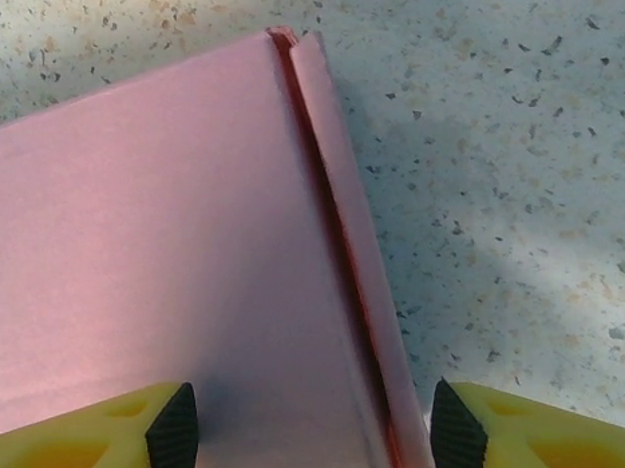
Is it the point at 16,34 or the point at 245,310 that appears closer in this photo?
the point at 245,310

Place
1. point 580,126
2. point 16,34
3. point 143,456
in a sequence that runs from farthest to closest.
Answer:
point 16,34 → point 580,126 → point 143,456

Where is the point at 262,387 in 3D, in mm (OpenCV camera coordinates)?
(-9, 28, 97)

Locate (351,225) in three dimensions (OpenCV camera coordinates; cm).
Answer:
(0.7, -0.2, 10.0)

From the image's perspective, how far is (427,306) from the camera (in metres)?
0.144

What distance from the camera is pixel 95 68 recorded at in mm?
152

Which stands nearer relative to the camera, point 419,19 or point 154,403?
point 154,403

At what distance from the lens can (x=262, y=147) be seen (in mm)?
99

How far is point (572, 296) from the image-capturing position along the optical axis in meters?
0.137

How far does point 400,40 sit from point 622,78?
55mm

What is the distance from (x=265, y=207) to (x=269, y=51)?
1.21 inches

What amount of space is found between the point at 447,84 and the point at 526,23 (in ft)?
0.079

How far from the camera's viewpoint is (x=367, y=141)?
0.463 ft

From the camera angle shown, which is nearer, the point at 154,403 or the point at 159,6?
the point at 154,403

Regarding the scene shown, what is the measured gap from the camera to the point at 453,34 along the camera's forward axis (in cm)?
13.3

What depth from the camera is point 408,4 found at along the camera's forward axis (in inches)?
5.29

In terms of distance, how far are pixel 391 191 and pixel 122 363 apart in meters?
0.079

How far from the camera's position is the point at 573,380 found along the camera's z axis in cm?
14.0

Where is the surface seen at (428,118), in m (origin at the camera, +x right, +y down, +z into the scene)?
(0.031, -0.031, 0.137)

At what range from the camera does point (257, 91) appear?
10.0 centimetres

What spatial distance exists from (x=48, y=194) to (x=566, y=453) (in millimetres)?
103

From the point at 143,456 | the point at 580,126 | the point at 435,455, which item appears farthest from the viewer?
the point at 580,126

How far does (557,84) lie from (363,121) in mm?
50
